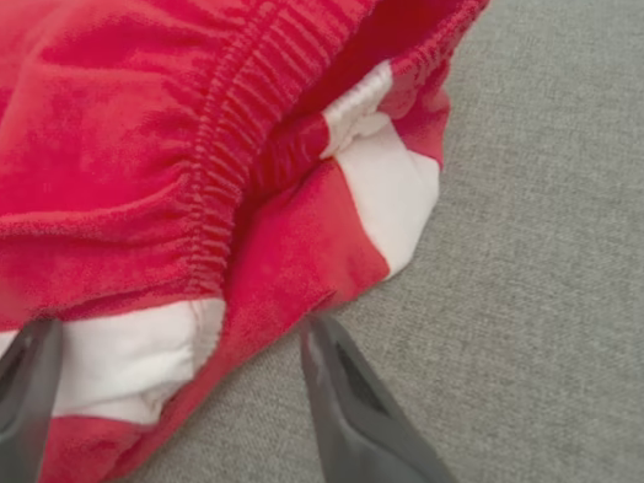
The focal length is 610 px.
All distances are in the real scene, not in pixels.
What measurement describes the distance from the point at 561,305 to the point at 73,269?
107 millimetres

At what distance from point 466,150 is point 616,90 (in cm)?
5.7

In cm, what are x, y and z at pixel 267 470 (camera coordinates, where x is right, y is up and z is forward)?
(-1.1, -4.6, 11.9)

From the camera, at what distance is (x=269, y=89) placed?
11.5 cm

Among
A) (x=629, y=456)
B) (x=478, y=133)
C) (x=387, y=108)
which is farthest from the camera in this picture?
(x=478, y=133)

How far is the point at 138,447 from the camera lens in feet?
0.38

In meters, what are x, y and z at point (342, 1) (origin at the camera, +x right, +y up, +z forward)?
(0.003, 0.045, 0.118)

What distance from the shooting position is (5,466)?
0.235 feet

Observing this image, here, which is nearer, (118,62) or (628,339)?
(118,62)

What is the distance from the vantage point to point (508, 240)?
159mm

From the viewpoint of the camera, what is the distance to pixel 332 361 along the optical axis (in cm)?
9.5

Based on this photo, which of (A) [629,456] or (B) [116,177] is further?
(A) [629,456]

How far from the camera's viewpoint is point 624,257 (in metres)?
0.16

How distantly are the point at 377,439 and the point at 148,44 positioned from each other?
0.08m

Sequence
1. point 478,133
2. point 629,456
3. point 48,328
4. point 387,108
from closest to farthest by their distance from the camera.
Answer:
point 48,328 < point 629,456 < point 387,108 < point 478,133

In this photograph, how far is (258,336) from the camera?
130 mm

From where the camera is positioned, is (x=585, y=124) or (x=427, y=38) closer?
(x=427, y=38)

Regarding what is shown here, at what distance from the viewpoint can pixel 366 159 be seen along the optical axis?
15.1cm

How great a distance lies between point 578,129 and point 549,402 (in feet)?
0.30

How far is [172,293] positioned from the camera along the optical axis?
0.10 metres

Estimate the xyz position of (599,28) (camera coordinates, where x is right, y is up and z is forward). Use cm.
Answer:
(9.5, 7.4, 23.5)

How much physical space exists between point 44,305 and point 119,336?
15 mm

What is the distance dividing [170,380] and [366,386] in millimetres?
36
